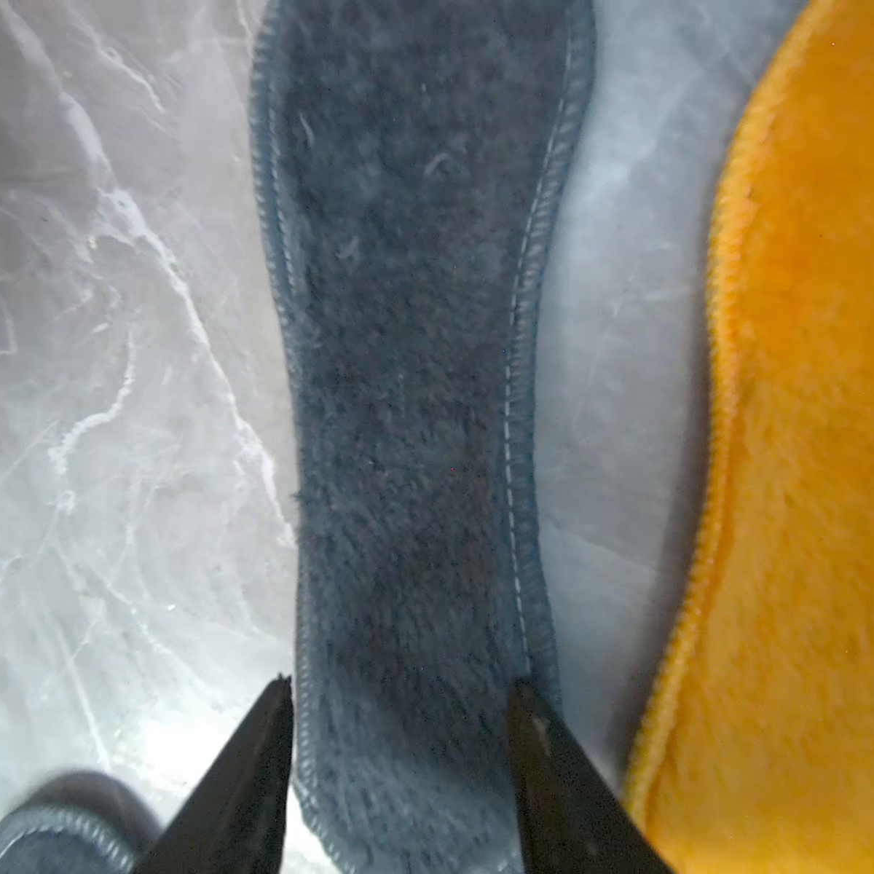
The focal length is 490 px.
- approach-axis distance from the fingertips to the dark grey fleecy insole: 8 centimetres
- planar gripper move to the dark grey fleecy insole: 0 centimetres to the right, 10 centimetres up
